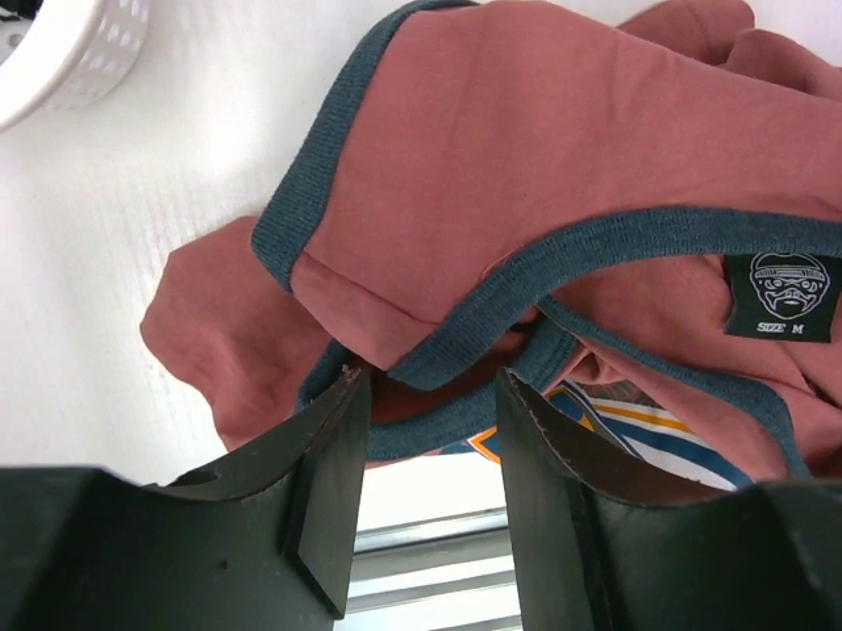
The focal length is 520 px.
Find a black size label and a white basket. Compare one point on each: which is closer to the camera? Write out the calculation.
Black size label: pixel (784, 295), depth ≈ 16.6 cm
White basket: pixel (80, 46), depth ≈ 13.3 cm
Comparison: 13.3 < 16.6
Answer: white basket
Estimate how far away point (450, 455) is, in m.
0.26
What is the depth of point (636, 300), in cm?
17.7
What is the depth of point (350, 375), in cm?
14.0
